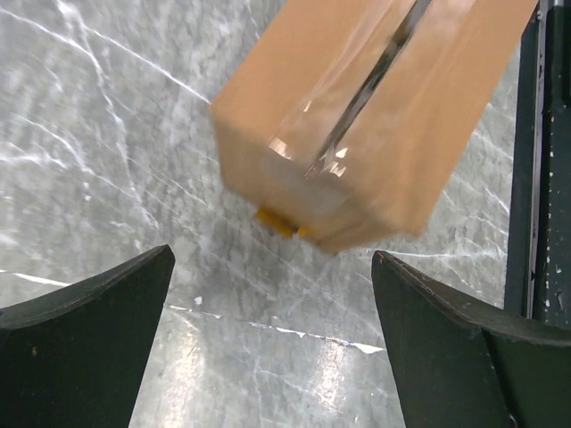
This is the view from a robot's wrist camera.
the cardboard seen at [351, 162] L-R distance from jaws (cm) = 3.6 to the right
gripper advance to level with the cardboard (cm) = 3.9
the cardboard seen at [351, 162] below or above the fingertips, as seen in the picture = above
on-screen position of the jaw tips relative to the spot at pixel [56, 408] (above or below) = above
